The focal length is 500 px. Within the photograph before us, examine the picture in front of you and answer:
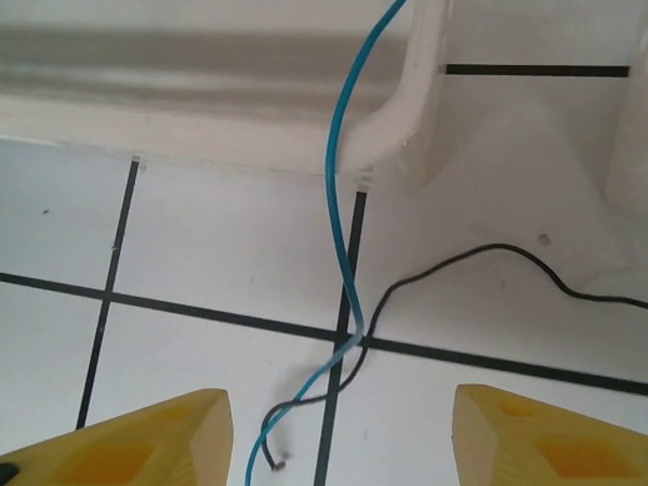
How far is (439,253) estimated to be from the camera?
167 millimetres

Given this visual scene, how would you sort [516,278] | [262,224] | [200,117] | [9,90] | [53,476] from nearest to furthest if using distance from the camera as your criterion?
[53,476]
[200,117]
[516,278]
[262,224]
[9,90]

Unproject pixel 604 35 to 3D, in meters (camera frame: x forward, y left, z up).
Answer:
(0.161, -0.094, 0.070)

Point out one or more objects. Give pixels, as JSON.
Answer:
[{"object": "black cable", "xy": [497, 247]}]

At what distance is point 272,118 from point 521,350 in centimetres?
12.1

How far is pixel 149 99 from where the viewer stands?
0.209 meters

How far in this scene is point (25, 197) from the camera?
22.3cm

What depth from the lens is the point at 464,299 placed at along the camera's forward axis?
0.533ft

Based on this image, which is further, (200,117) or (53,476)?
(200,117)

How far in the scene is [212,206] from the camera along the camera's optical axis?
0.195 metres

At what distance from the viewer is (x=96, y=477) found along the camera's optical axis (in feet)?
0.229

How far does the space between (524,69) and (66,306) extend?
0.201 m

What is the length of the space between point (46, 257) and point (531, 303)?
0.641 feet

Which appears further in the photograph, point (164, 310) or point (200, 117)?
point (164, 310)

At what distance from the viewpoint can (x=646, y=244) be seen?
14.9cm

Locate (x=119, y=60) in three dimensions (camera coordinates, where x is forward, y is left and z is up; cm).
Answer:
(21.7, 9.1, 8.1)

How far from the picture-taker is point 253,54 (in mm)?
198

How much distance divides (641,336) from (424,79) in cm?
11.1
